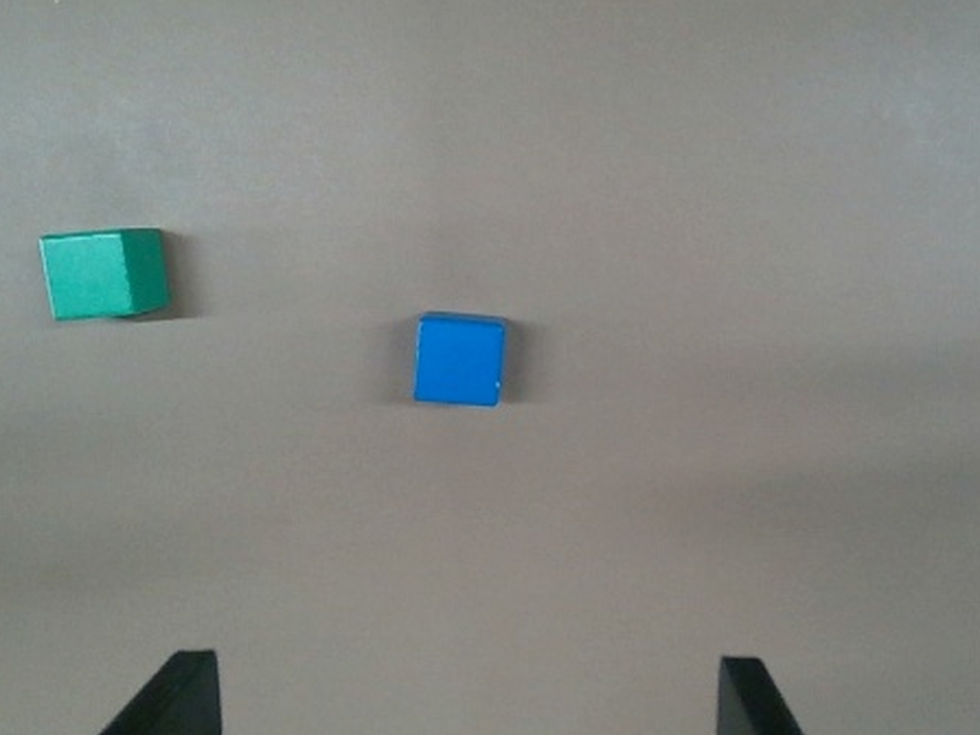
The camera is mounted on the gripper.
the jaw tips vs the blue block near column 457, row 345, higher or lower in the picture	lower
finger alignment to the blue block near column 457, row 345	left: 3 centimetres and up: 4 centimetres
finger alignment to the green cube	left: 24 centimetres and up: 8 centimetres
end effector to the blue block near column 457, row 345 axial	34 centimetres
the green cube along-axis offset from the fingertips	34 centimetres
